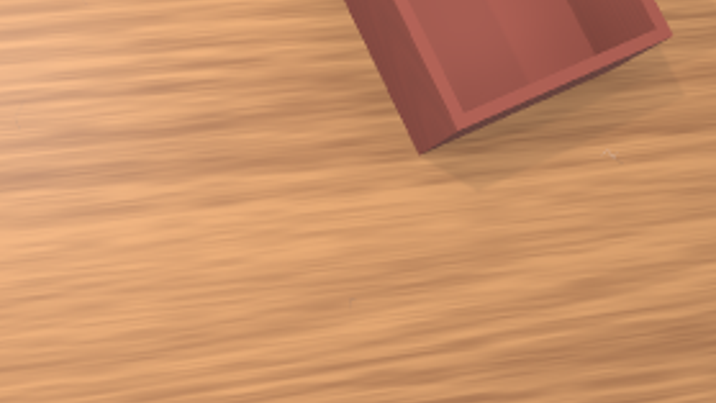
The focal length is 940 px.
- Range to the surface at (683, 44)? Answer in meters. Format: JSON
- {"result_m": 0.476}
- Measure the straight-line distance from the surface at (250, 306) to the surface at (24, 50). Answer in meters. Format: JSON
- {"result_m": 0.152}
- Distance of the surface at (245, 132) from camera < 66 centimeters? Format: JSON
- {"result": true}
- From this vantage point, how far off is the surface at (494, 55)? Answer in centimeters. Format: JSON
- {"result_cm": 44.9}
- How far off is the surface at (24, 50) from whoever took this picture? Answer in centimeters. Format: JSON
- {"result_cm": 40.0}
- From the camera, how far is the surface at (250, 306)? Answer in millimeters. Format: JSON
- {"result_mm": 408}
